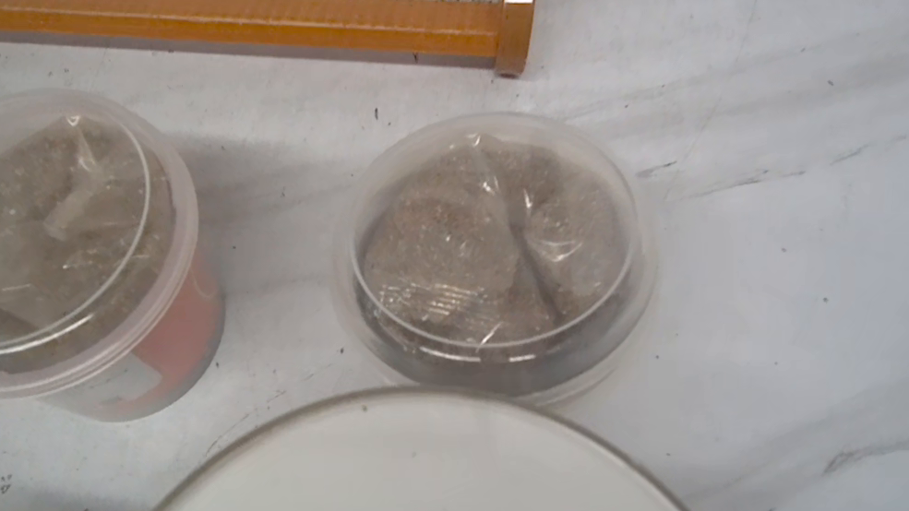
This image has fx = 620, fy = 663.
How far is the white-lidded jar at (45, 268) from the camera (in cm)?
15.7
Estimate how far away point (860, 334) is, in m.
0.205
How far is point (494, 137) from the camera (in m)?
0.168
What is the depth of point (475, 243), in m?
0.154
